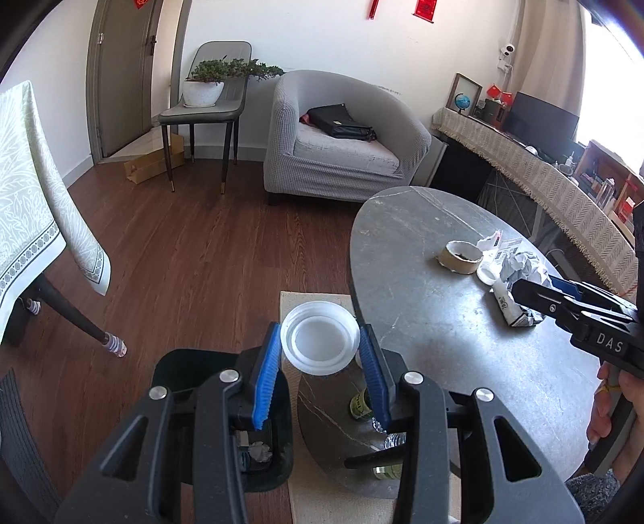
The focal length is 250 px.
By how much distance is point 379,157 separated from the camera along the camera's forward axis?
990mm

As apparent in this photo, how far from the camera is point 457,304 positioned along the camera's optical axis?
201 mm

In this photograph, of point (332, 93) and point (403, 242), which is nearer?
point (403, 242)

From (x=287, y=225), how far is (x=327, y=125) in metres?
0.52

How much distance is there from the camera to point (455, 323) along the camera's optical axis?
0.604 feet

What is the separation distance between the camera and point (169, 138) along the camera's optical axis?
1.30 m

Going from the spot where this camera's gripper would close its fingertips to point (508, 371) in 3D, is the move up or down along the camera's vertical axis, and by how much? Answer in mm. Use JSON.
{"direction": "down", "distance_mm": 56}

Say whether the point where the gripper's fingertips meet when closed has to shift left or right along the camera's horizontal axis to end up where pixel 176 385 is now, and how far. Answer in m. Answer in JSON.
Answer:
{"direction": "left", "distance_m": 0.263}

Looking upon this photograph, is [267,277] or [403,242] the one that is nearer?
[403,242]

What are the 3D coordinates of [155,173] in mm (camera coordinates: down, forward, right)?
(-570, 1193, -1006)

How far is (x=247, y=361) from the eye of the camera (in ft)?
0.29

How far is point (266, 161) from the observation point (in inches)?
38.27

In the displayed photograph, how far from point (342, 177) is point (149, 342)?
96.4 cm

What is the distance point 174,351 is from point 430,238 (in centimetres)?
40.7

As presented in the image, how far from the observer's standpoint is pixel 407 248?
243 millimetres

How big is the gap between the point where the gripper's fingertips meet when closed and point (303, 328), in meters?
0.009

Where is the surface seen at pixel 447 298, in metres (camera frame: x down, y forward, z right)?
(0.029, 0.203, 0.116)

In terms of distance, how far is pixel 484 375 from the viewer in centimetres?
15.0

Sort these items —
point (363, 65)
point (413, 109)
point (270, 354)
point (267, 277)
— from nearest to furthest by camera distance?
point (270, 354) < point (267, 277) < point (363, 65) < point (413, 109)

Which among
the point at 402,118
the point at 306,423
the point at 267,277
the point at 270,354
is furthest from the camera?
the point at 402,118

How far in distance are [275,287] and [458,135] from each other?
1.38m

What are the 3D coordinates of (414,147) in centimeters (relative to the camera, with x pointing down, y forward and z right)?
(-52.8, 94.7, 42.0)

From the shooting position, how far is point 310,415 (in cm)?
44.6

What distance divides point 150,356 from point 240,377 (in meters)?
0.69

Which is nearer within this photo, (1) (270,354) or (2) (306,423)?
(1) (270,354)

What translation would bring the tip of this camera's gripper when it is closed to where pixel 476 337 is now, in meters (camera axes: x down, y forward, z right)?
(0.026, 0.046, 0.135)

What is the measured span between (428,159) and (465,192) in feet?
1.19
